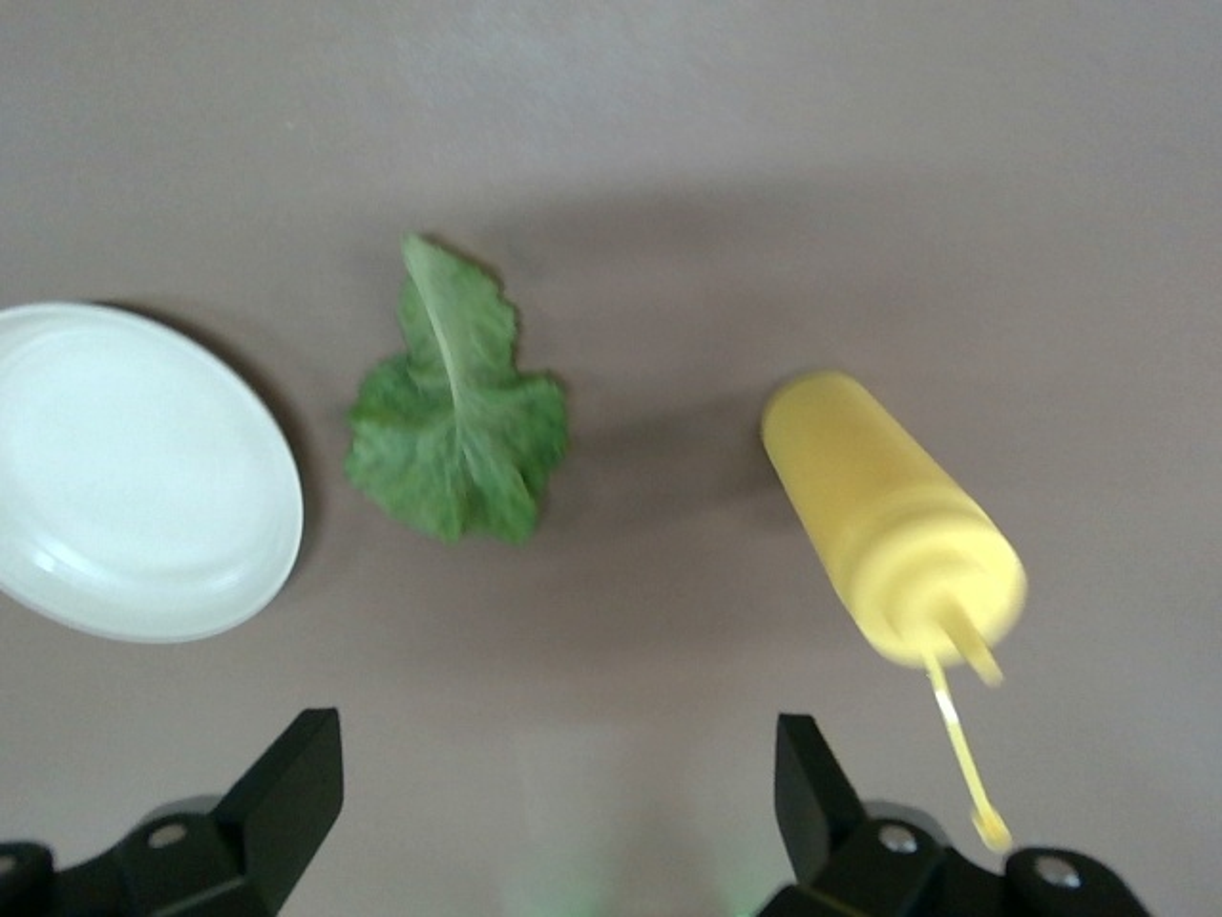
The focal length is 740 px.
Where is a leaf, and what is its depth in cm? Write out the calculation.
Pixel: (461, 438)
Edge pixels: (373, 369), (565, 432)
Apparent span = √((565 − 373)² + (432 − 369)²) = 202 px
Physical span ≈ 10.8 cm
Depth = focal length × physical span / apparent span = 740 × 10.8 / 202 = 39.6 cm
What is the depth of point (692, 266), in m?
0.374
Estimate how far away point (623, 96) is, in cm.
33.9
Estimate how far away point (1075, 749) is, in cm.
52.4
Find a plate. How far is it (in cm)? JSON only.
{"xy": [149, 486], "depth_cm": 41.4}
